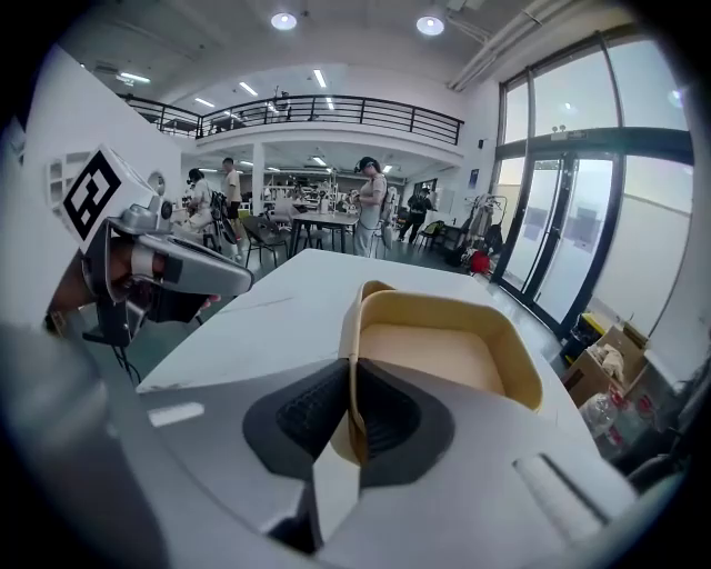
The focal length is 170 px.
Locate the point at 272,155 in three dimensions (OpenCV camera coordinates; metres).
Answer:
(-2.616, -3.920, 4.368)

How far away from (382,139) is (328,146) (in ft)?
4.90

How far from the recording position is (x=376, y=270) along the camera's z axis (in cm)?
55.9

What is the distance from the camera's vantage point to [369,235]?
2.10 m

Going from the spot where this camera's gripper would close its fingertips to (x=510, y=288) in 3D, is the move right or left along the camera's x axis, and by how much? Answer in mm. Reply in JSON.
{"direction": "right", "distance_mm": 2681}

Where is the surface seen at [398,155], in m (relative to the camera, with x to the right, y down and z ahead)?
(1.234, -3.484, 4.089)

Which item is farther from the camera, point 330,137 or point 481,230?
point 330,137

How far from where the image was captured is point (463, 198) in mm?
3531

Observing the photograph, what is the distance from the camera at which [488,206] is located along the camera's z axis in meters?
2.54

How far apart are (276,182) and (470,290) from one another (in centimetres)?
579.5

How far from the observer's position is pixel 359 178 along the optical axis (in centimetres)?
507.6

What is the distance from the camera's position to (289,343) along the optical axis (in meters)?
0.25

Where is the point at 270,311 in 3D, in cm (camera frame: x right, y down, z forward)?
(-16.8, 6.8, 31.2)

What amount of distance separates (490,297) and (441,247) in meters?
4.25

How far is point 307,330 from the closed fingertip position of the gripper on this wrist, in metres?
0.20

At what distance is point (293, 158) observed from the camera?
458.9 centimetres

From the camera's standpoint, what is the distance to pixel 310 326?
29.3 cm

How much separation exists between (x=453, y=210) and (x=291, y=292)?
486.8 centimetres

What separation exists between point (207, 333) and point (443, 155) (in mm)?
5382

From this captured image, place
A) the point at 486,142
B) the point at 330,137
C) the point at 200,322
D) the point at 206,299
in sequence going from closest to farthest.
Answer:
the point at 206,299
the point at 200,322
the point at 486,142
the point at 330,137

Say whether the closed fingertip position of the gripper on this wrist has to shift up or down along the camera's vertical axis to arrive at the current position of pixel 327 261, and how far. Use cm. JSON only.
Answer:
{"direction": "up", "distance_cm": 10.9}

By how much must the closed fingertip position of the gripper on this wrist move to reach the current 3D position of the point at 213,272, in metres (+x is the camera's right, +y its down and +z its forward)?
(-0.113, -0.057, 0.013)

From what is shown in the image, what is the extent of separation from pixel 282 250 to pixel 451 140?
5161 mm

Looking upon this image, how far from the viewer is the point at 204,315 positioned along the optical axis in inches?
52.49

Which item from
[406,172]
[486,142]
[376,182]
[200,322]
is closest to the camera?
[200,322]

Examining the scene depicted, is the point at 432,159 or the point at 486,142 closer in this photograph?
the point at 486,142

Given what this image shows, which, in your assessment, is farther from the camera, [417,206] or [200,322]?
[417,206]
